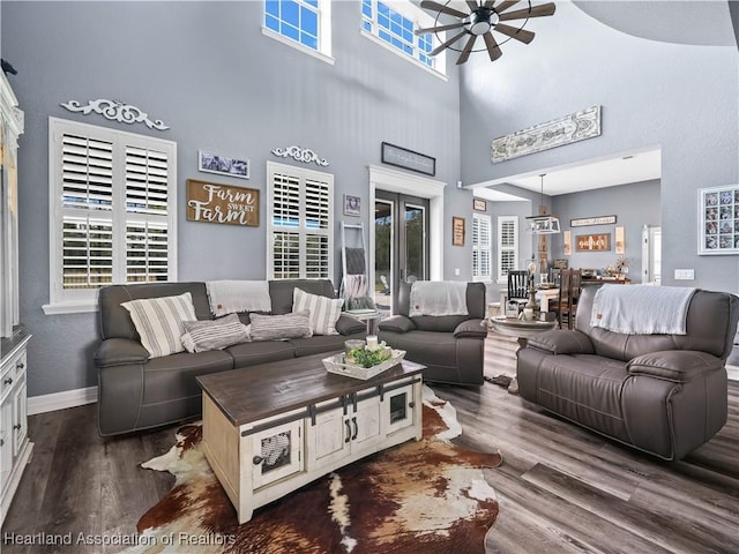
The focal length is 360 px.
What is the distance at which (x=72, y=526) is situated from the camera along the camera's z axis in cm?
157

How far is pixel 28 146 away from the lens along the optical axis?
282 centimetres

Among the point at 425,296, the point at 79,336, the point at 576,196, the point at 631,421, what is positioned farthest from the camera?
the point at 576,196

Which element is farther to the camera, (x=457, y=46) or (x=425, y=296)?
(x=457, y=46)

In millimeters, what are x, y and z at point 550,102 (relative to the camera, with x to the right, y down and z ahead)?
(2512, -2432, 4984)

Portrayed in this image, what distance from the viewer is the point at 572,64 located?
4.75 metres

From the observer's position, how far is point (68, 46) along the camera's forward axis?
9.79ft

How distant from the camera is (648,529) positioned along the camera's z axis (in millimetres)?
1562

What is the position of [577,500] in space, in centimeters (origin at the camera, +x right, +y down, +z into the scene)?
(102, 109, 175)

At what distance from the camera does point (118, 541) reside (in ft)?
4.88

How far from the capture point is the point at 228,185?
3771 mm

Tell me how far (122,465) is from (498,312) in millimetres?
7060

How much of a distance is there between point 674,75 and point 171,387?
582 centimetres

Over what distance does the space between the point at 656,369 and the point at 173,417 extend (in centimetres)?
309

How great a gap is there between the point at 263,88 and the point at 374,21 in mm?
2249

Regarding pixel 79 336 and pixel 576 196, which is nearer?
pixel 79 336

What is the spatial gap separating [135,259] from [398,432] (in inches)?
110

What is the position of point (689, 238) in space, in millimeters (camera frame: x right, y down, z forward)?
(3582, -432, 4008)

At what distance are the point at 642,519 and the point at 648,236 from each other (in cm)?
808

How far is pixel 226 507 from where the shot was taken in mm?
1682

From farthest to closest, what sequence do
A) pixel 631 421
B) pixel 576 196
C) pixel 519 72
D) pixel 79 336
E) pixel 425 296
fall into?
pixel 576 196 → pixel 519 72 → pixel 425 296 → pixel 79 336 → pixel 631 421

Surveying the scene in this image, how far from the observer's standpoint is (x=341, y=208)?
4.71 meters

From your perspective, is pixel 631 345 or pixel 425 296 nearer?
pixel 631 345
